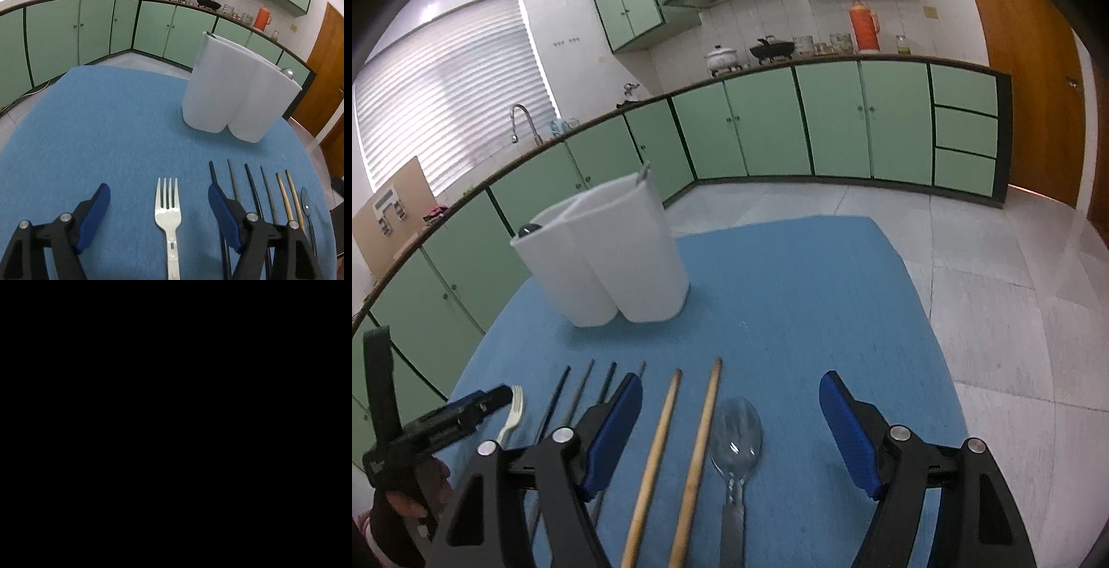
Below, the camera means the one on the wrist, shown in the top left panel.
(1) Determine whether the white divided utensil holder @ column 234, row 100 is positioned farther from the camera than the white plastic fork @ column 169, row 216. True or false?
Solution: True.
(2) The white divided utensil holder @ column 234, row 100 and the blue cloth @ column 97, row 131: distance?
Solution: approx 167 millimetres
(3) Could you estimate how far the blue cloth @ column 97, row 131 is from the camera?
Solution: Roughly 172 millimetres from the viewpoint.
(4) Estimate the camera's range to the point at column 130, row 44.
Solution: 1737 millimetres, roughly.
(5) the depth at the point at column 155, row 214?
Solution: It's roughly 125 millimetres from the lens.
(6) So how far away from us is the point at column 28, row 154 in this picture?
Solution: Looks like 123 millimetres.
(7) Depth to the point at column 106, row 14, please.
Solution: Around 1077 millimetres.
